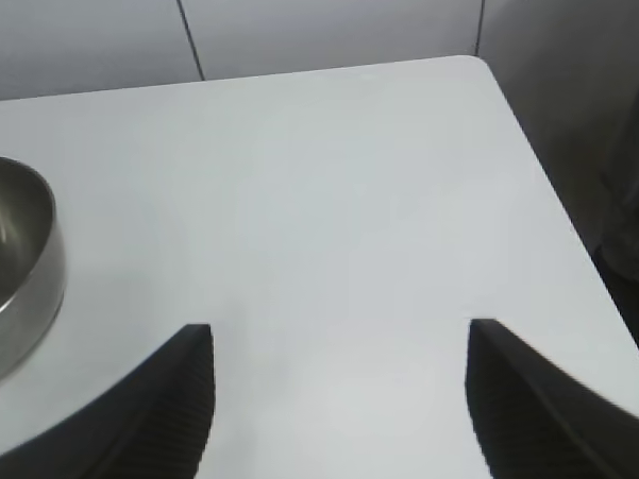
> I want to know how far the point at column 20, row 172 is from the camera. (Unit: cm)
41
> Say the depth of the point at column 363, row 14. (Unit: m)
0.62
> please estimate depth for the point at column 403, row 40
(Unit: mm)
649
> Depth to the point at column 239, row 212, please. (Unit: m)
0.48
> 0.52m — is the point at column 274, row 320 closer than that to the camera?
yes
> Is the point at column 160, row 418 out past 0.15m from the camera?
no
